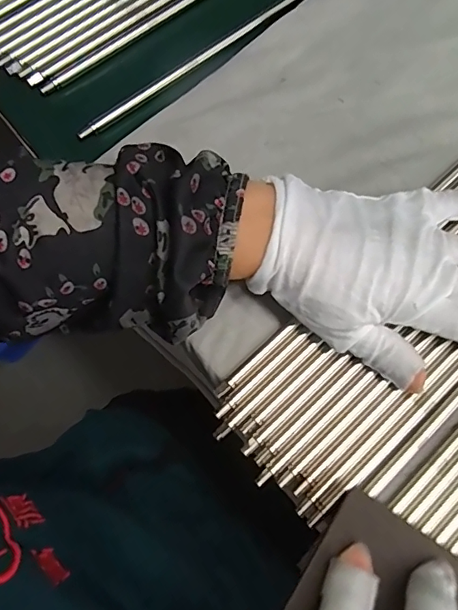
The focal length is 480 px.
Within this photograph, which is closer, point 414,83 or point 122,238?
point 122,238

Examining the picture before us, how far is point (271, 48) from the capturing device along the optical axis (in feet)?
1.038

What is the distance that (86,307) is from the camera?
25.4 cm

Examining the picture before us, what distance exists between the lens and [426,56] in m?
0.315

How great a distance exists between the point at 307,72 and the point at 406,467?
251 mm

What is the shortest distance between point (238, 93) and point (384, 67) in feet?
0.329

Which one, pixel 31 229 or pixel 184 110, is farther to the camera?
pixel 184 110

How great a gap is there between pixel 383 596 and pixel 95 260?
0.189 metres

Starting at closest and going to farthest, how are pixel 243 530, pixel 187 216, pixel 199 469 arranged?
pixel 187 216 < pixel 243 530 < pixel 199 469

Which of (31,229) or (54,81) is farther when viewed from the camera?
(54,81)

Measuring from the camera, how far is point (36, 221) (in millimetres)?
211

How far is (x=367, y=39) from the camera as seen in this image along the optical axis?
319mm

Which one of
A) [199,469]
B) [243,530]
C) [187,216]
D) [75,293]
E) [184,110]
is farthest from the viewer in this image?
[199,469]

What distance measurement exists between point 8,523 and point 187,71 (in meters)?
0.275

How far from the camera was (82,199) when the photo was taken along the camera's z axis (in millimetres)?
216

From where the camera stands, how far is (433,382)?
0.860 ft

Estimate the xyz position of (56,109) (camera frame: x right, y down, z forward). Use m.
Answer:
(-0.116, -0.132, 0.317)

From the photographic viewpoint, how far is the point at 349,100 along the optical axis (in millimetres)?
311

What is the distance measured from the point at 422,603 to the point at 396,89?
287 mm

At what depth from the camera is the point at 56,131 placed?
1.056ft

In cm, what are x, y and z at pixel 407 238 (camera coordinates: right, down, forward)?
(9.3, -3.5, 24.7)

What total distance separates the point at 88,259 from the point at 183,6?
216 mm

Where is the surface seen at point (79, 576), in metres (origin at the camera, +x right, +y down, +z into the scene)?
(-0.064, 0.116, 0.211)
